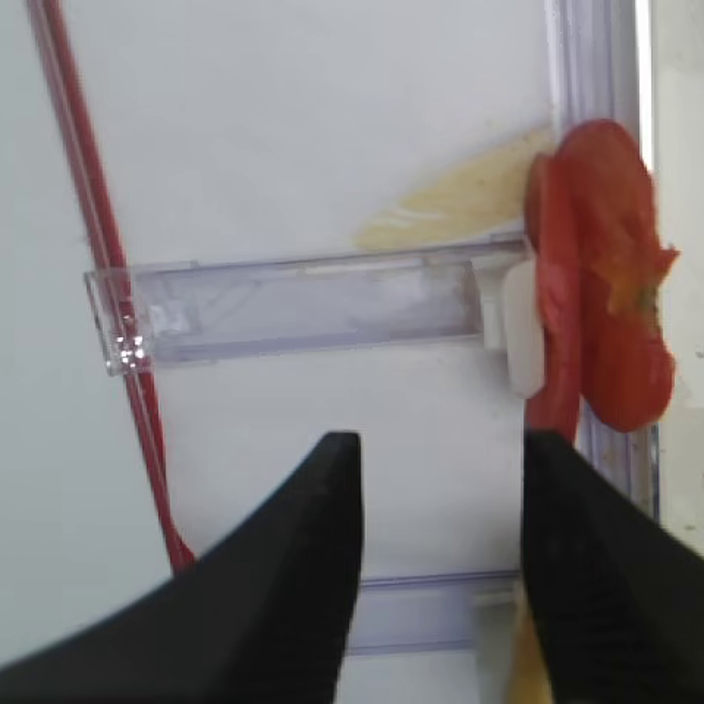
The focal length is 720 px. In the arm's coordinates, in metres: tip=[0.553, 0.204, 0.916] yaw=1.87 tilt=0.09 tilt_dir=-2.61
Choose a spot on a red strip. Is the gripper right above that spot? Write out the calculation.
Red strip: pixel (50, 33)
Where the gripper would land: (446, 288)
Error right in the image ≈ -0.127 m
Error up in the image ≈ 0.085 m
Image right, in the arm's axes = (cos(yaw), sin(yaw)) = (cos(1.87), sin(1.87)) = (-0.295, 0.956)
Image up, in the arm's axes = (-sin(yaw), cos(yaw)) = (-0.956, -0.295)
Move = error right × image right + error up × image up = -0.127 × (-0.295, 0.956) + 0.085 × (-0.956, -0.295) = (-0.044, -0.146) m
New position = tip + move = (0.553, 0.204) + (-0.044, -0.146) = (0.509, 0.058) m
Distance to move = √((-0.044)² + (-0.146)²) = 0.152 m
Lined up (within 0.02 m)? 0.152 ≥ 0.02, so no
